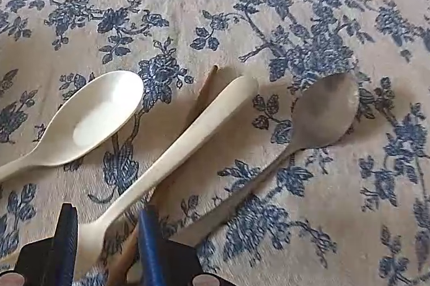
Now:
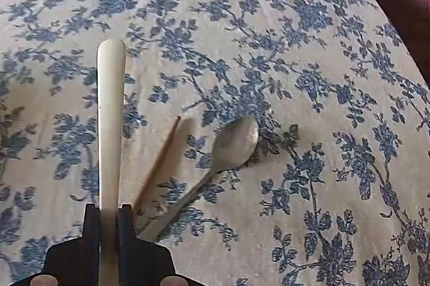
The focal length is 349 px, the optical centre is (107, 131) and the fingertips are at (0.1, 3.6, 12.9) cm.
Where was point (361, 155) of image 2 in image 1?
out of view
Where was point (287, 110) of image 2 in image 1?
[374, 59]
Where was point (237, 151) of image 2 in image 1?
[334, 120]
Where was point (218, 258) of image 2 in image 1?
[311, 280]
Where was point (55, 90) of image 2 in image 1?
[59, 43]
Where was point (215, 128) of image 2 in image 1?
[289, 83]
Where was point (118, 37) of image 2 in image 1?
out of view
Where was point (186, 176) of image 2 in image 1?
[258, 157]
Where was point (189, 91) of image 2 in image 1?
[245, 33]
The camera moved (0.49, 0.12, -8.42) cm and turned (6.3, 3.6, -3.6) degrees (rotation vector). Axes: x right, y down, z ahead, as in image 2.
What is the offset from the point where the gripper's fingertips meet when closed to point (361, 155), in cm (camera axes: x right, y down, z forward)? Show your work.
Match in image 1: out of view, so can't triangulate
Depth ≈ 22.2 cm
Right of the camera ≈ 20.1 cm
Down from the camera ≈ 2.0 cm
Offset = (right, down, depth) - fingertips = (20.1, 2.0, 22.2) - (0.1, 3.6, 12.9) = (20.0, -1.6, 9.3) cm
Between the fingers? no
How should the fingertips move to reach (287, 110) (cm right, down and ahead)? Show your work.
Match in image 1: (374, 59)
Lens distortion: too large to triangulate
Depth ≈ 26.0 cm
Right of the camera ≈ 14.8 cm
Down from the camera ≈ -1.7 cm
Offset = (right, down, depth) - fingertips = (14.8, -1.7, 26.0) - (0.1, 3.6, 12.9) = (14.7, -5.3, 13.1) cm
Between the fingers? no
